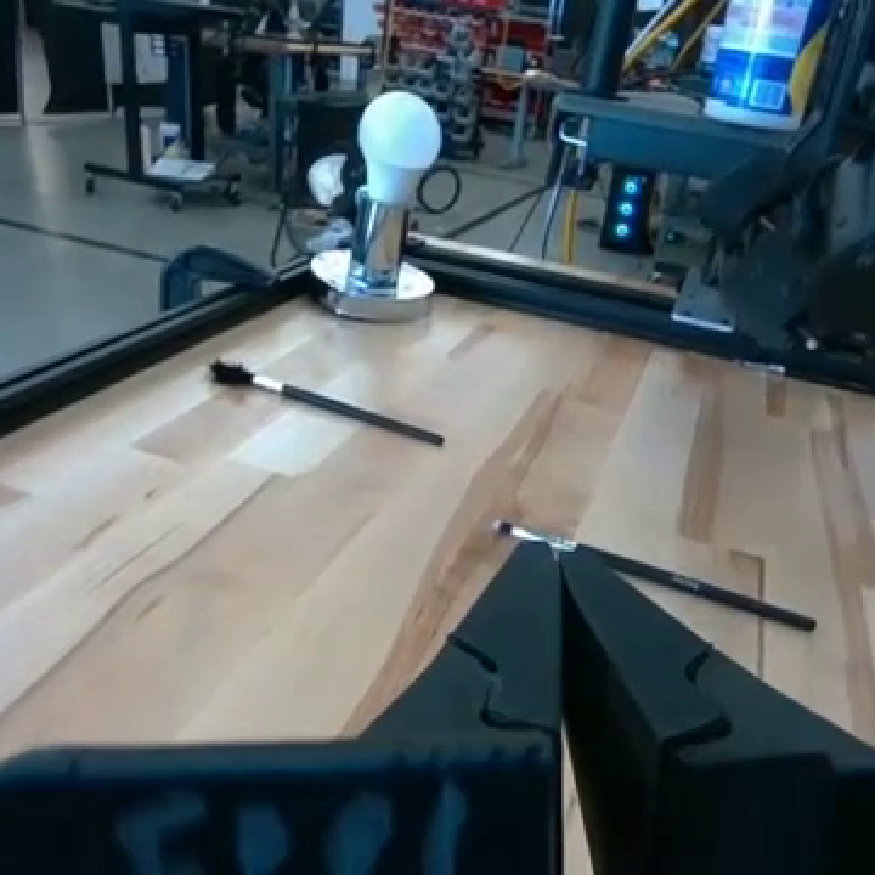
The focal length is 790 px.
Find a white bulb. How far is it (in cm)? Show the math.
Pixel: (397, 132)
Opposite edges: (393, 93), (409, 199)
Size in the image = √((409 − 393)² + (199 − 93)²) = 107 px
Real size ≈ 7.1 cm
Depth = focal length × real size / size in the image = 790 × 7.1 / 107 = 52.4 cm
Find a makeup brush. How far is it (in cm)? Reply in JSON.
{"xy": [229, 373], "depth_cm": 46.2}
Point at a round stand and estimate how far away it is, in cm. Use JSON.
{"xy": [407, 305], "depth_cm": 58.9}
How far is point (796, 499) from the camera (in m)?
0.428
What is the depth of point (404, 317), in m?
0.592
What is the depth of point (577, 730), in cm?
8.7
